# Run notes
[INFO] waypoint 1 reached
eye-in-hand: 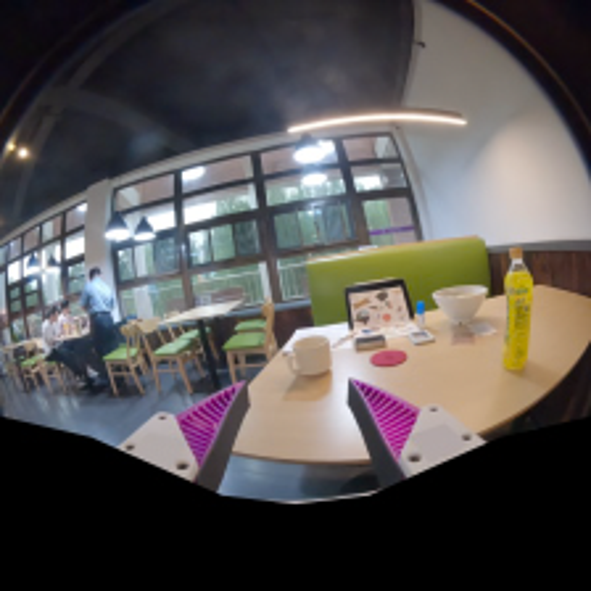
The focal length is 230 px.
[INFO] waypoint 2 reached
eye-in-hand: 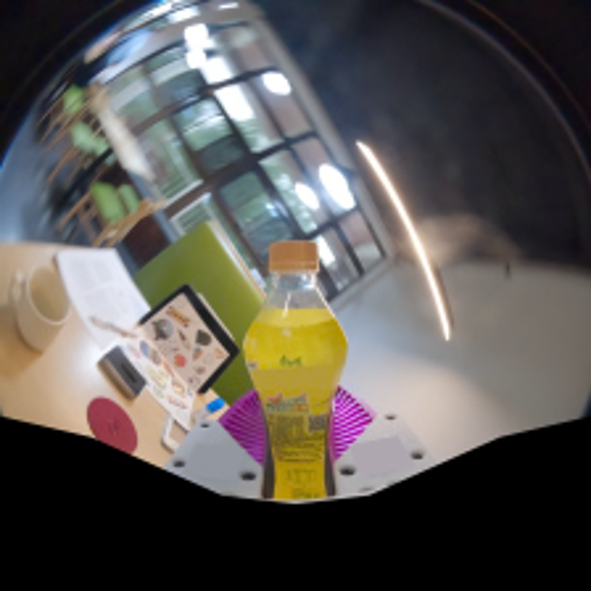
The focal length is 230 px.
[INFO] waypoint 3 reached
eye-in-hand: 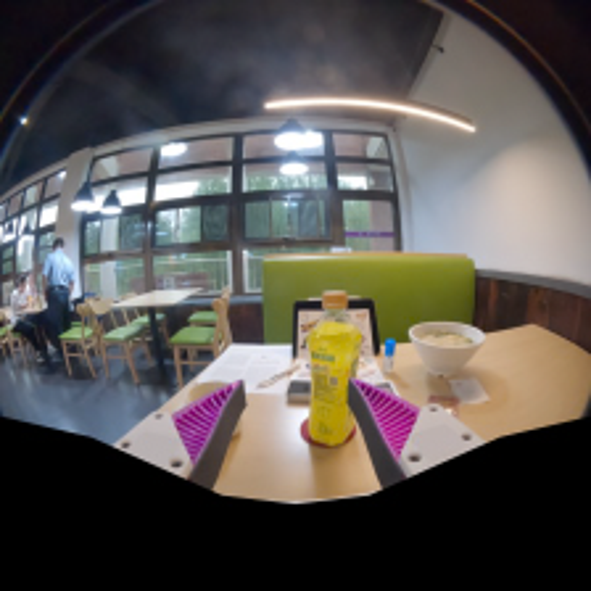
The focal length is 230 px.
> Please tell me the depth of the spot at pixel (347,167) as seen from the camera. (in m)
About 2.79 meters from the camera.
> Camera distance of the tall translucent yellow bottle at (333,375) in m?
That's 0.24 meters.
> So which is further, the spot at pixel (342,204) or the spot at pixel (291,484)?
My answer is the spot at pixel (342,204).
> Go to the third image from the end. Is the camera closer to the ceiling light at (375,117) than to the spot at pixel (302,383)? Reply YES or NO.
NO
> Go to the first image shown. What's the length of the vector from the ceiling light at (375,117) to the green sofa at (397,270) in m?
approx 0.98 meters
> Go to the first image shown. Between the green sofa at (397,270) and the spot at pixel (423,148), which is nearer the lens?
The green sofa at (397,270) is nearer.
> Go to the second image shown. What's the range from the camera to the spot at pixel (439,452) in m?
Looks like 0.79 meters.
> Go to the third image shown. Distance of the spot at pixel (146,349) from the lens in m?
Roughly 2.13 meters.
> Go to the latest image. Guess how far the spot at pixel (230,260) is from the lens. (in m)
Maybe 2.96 meters.
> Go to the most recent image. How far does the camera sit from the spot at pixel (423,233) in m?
2.31 meters or so.
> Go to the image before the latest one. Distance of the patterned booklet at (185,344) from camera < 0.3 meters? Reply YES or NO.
NO
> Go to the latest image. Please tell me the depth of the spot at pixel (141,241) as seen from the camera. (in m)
Estimated at 2.72 meters.
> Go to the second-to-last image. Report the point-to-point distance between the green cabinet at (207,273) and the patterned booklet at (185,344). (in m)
About 0.60 meters, straight-line.
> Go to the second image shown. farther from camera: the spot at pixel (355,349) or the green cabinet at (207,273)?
It would be the spot at pixel (355,349).
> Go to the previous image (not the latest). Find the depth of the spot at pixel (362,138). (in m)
2.30 meters.
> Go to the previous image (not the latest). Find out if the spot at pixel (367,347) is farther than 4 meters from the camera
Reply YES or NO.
NO
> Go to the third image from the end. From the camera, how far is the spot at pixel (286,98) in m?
Its depth is about 2.00 meters.
